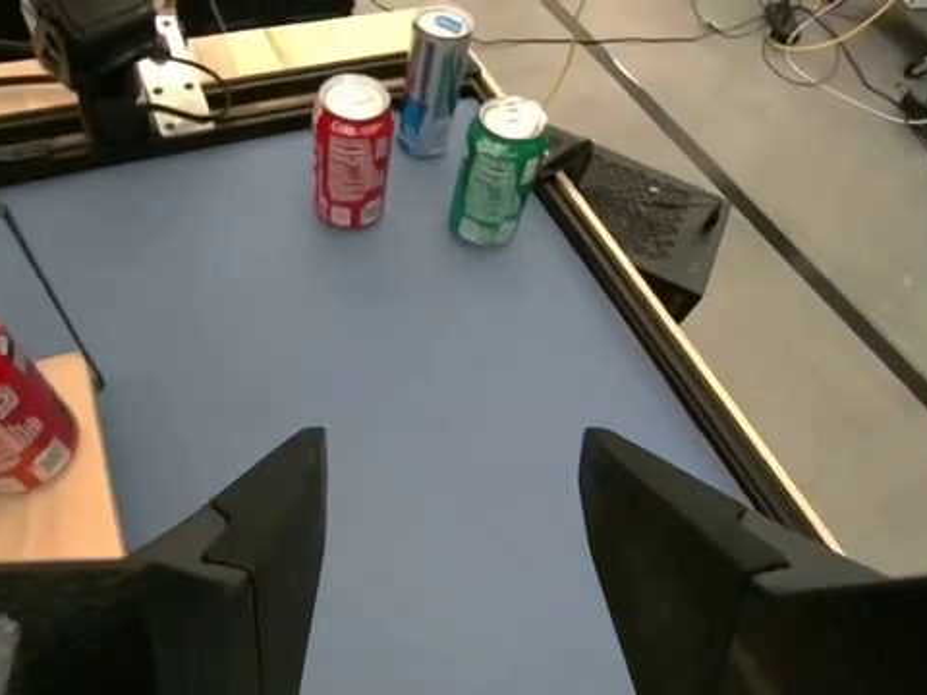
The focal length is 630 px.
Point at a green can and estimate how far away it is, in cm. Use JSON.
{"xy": [506, 141], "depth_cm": 48.7}
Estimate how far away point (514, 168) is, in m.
0.505
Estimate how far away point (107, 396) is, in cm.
45.8
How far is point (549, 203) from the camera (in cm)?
61.4
